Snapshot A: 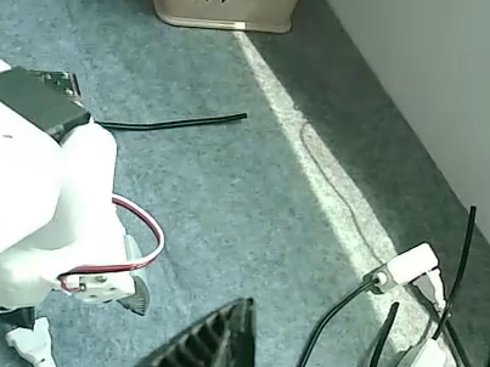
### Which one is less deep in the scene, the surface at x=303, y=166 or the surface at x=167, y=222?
the surface at x=167, y=222

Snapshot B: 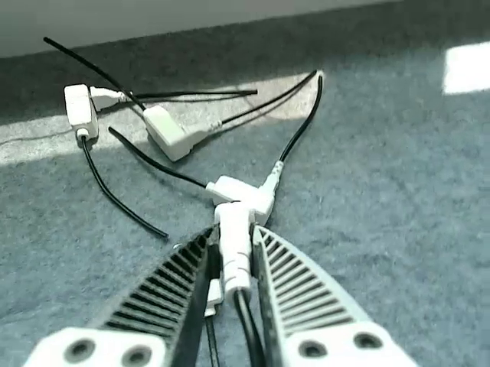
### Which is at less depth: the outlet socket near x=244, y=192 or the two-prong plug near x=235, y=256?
the two-prong plug

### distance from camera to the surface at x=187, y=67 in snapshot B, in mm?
379mm

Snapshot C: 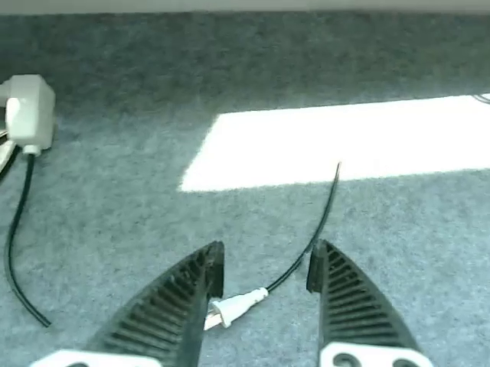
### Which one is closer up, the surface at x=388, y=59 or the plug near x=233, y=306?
the plug near x=233, y=306

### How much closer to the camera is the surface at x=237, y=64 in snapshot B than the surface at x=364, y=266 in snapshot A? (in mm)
59mm

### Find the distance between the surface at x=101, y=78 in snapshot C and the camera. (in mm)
285mm

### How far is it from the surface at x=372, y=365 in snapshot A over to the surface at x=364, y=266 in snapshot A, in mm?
88mm

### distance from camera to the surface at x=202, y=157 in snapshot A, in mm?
462mm

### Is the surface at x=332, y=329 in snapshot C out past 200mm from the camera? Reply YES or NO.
NO

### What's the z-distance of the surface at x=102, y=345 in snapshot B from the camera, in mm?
71mm

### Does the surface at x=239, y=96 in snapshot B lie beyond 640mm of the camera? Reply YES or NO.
NO

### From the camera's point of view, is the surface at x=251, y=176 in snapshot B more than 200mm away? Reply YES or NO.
YES

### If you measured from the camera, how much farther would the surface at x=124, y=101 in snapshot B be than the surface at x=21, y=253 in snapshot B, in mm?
66mm

